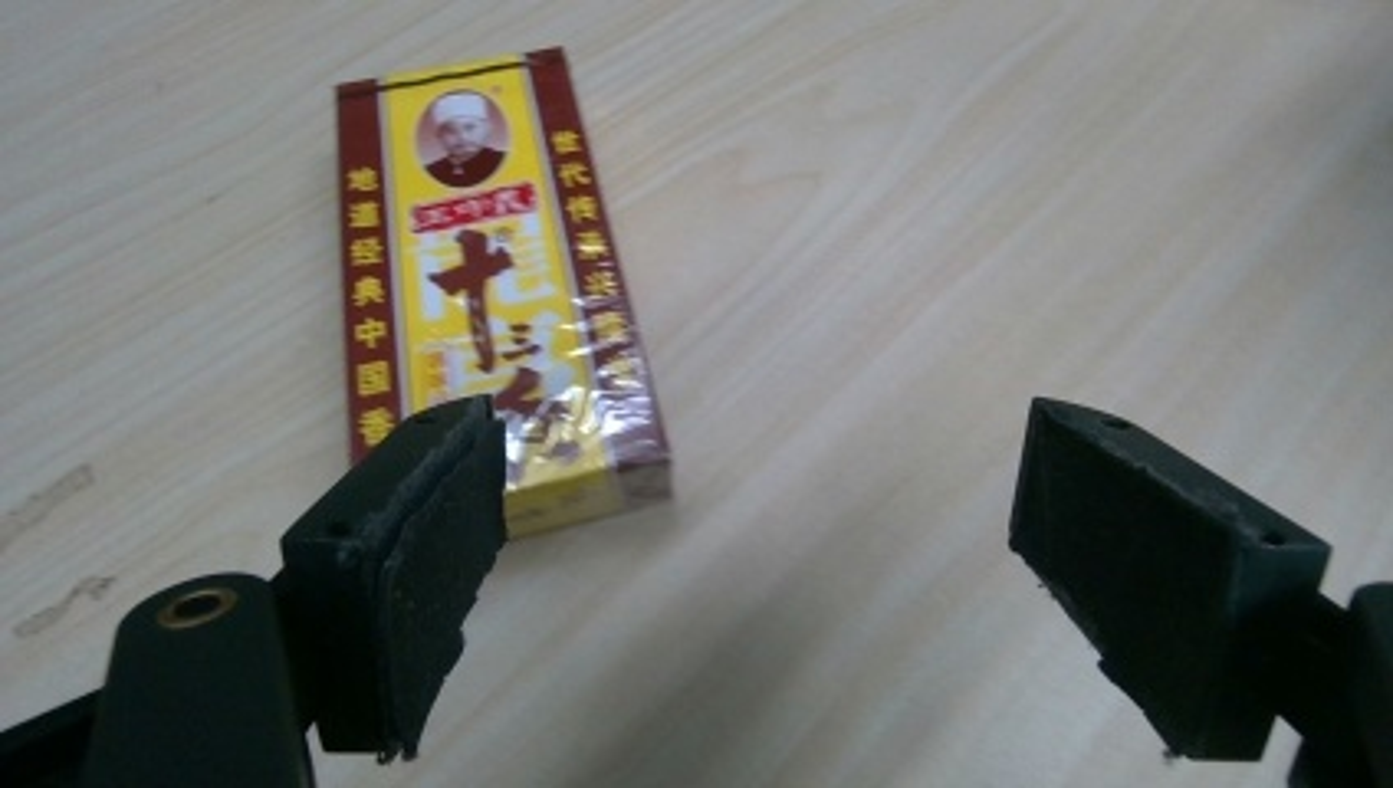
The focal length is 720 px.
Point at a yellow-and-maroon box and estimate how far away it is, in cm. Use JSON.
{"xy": [484, 297], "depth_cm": 15.0}
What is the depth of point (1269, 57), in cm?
22.2
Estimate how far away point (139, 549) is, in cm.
15.0
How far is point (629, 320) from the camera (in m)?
0.148
